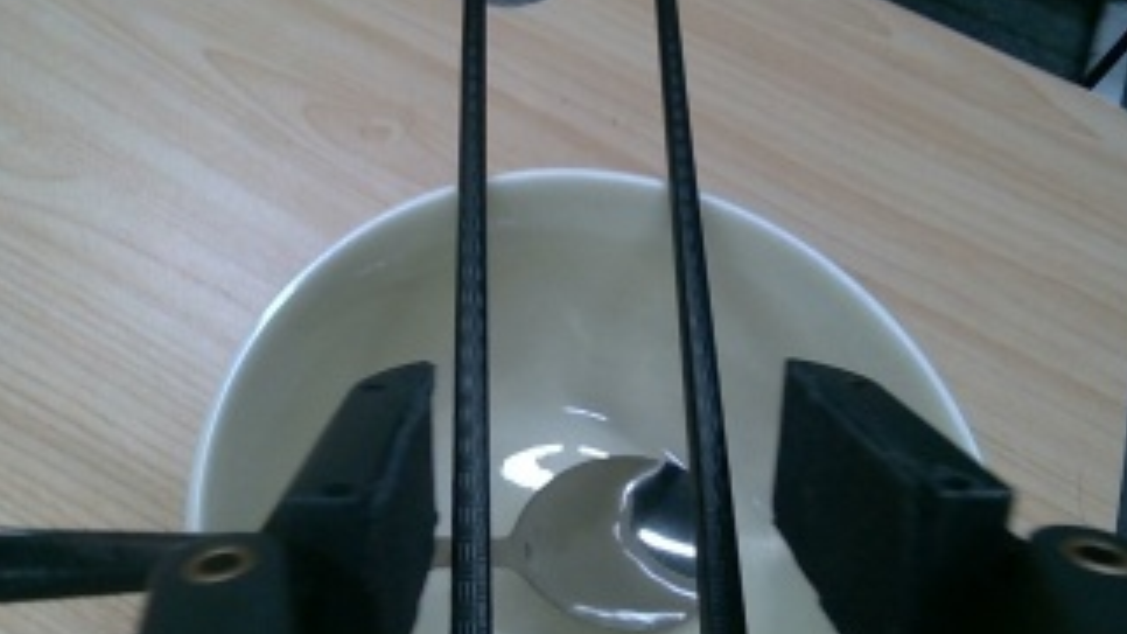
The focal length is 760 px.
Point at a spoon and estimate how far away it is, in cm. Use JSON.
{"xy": [596, 551], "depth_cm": 14.5}
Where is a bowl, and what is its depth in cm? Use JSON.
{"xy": [327, 320], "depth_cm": 12.5}
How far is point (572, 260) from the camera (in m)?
0.15
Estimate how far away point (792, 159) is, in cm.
25.3
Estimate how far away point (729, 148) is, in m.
0.25
